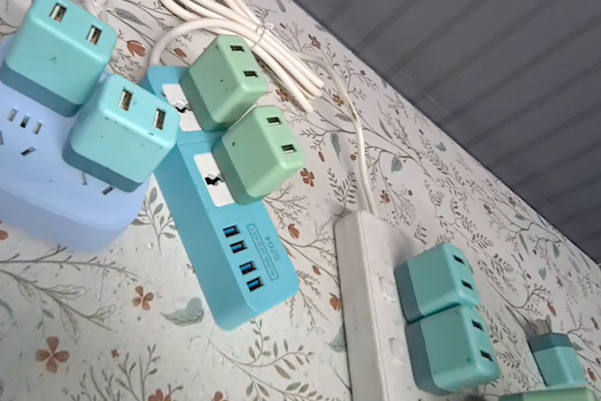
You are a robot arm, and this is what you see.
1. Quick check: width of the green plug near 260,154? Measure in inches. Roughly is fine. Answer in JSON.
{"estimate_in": 2}
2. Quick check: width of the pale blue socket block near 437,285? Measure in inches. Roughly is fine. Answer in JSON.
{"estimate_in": 2}
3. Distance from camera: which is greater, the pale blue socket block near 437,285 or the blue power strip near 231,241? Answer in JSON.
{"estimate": "pale blue socket block"}
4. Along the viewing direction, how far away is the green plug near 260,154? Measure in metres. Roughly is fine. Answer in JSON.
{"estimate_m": 0.28}
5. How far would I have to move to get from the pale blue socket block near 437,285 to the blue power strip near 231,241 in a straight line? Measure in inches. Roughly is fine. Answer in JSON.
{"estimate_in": 6}
